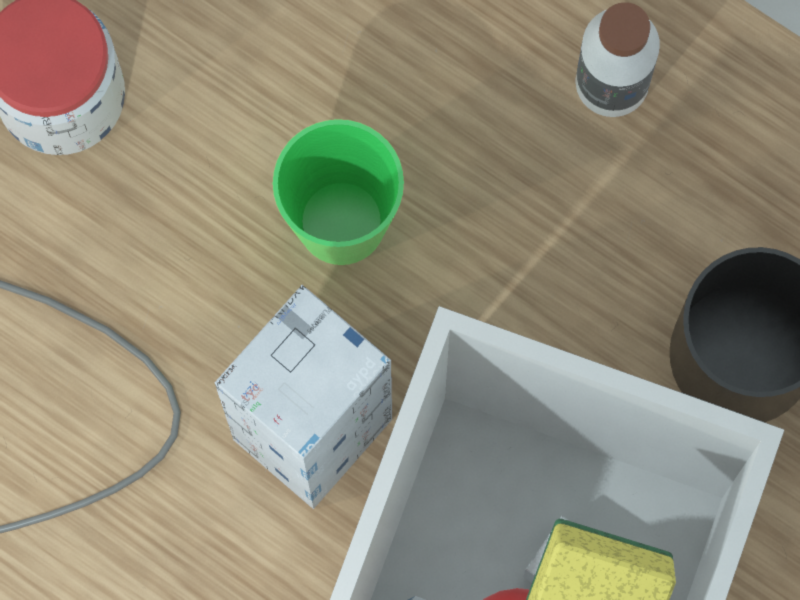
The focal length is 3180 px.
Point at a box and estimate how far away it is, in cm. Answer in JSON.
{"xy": [307, 396], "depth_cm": 175.7}
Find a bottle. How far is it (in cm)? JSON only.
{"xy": [617, 60], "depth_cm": 189.8}
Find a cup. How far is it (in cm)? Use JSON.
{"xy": [338, 189], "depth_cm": 198.1}
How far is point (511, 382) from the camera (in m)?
1.83
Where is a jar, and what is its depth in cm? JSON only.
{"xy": [57, 76], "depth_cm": 189.9}
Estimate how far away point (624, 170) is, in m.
1.99
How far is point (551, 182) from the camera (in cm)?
198.5
